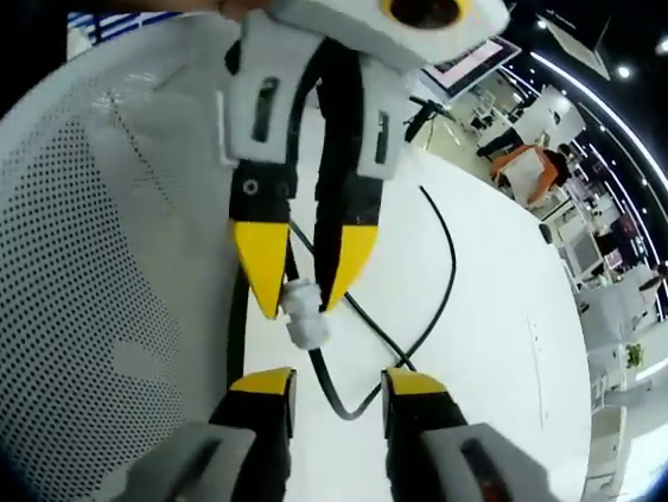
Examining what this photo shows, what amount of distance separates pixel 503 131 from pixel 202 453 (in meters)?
4.724

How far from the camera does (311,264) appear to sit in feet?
0.959

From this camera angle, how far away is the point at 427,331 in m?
0.303

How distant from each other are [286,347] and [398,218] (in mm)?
268

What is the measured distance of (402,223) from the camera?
0.397 meters

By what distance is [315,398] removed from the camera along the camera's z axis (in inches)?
8.42

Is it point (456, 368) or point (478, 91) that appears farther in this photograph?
point (478, 91)

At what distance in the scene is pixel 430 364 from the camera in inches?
11.01

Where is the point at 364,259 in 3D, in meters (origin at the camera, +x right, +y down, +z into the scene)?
(0.014, 0.004, 0.117)

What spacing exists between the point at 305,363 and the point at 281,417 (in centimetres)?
17.4

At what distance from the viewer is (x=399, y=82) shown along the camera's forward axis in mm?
99

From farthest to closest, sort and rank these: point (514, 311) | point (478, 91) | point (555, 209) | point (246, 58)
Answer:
point (478, 91) → point (555, 209) → point (514, 311) → point (246, 58)

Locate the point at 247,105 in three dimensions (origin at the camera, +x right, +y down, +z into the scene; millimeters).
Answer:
(-30, -51, 72)

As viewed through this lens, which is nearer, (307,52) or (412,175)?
(307,52)

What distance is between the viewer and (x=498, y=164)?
97.01 inches

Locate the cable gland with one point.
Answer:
(301, 307)

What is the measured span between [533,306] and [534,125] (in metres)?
3.730

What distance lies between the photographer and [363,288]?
302 millimetres
